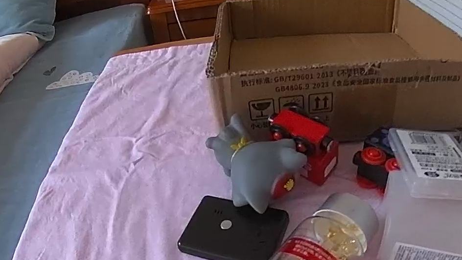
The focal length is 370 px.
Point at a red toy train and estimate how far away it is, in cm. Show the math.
Position in the image: (291, 122)
Opposite edges: (281, 110), (331, 171)
Apparent span = sqrt((331 - 281)^2 + (171 - 110)^2) = 79 px
Physical span ≈ 6.2 cm
Depth = focal length * physical span / apparent span = 370 * 6.2 / 79 = 29.0 cm
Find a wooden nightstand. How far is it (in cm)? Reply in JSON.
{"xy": [196, 1], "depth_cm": 90.6}
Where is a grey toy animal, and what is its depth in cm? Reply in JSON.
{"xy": [261, 171], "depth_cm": 25.1}
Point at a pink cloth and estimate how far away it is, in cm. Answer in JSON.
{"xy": [130, 173], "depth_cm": 30.9}
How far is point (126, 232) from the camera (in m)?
0.262
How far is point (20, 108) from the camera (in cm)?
58.1
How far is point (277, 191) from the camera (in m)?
0.253
